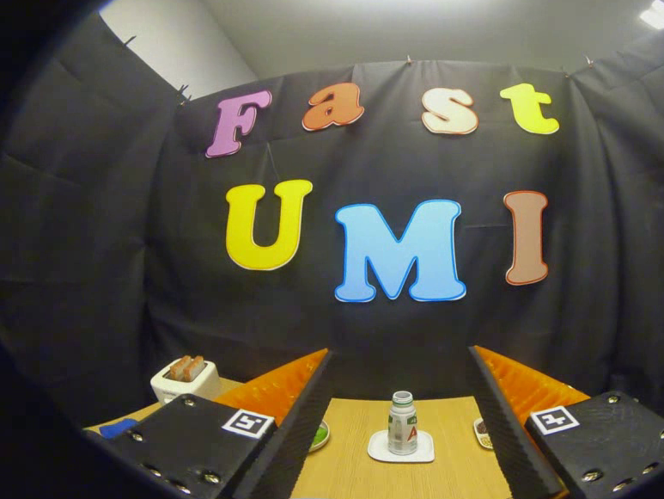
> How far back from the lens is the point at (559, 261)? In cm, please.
59.7cm.
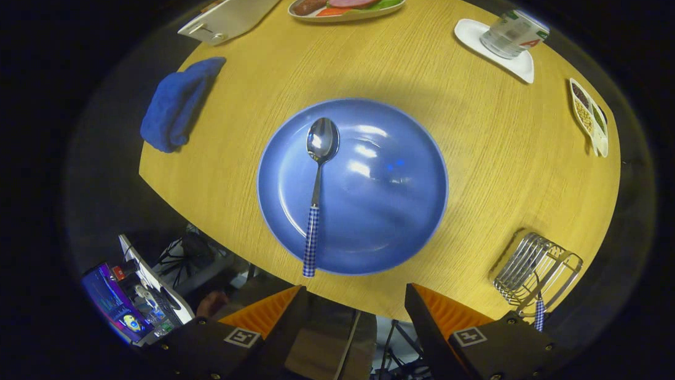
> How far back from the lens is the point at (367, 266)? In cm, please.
20.8cm.
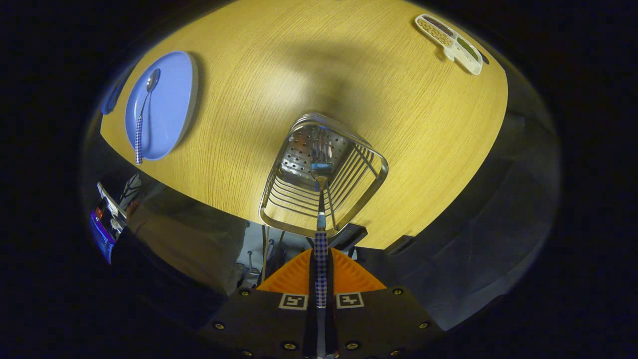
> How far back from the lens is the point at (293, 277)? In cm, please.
9.0cm.
